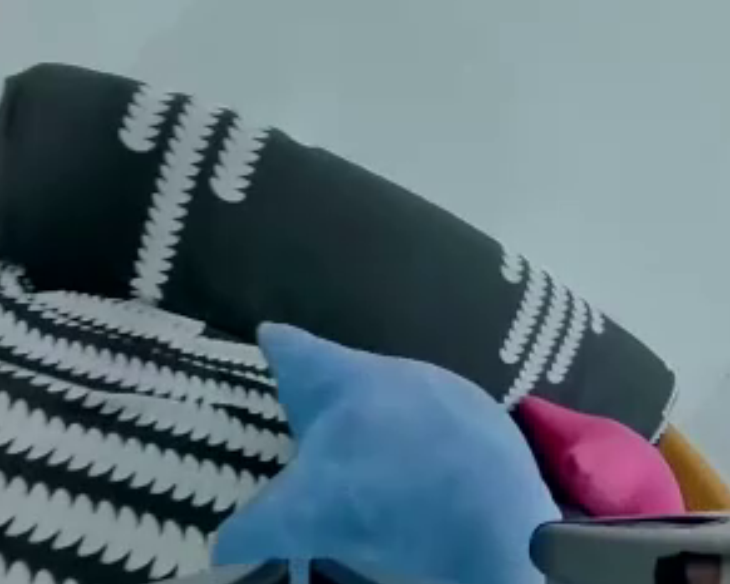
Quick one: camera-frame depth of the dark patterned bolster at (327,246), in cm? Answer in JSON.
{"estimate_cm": 51.1}
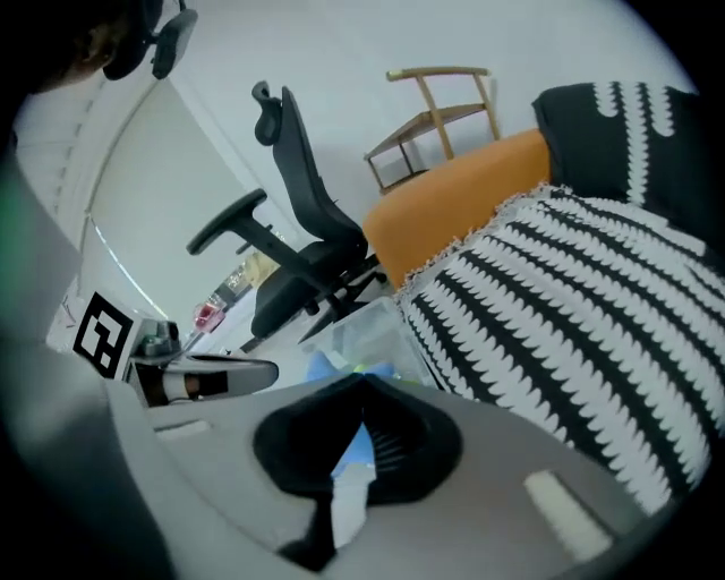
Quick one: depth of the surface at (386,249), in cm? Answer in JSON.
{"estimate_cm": 35.1}
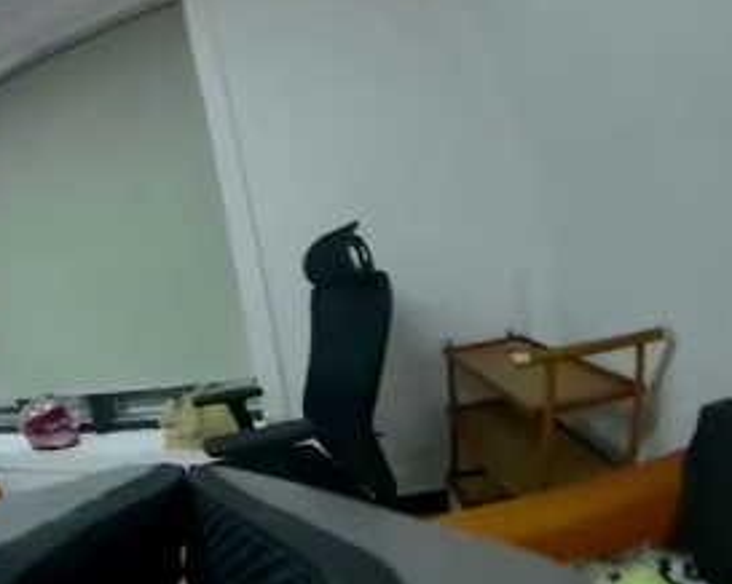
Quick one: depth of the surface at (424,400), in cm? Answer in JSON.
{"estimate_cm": 161.0}
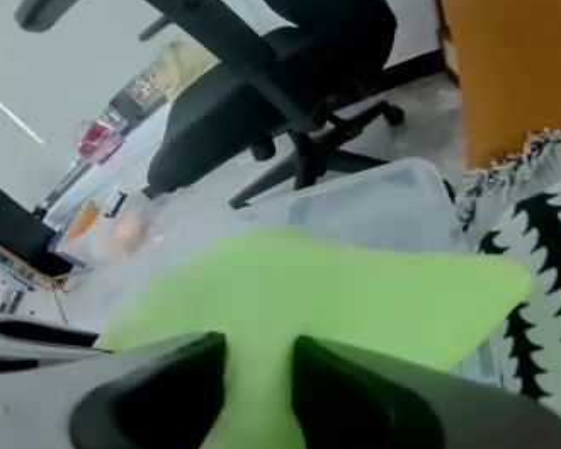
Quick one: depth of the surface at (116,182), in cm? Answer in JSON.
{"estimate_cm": 153.8}
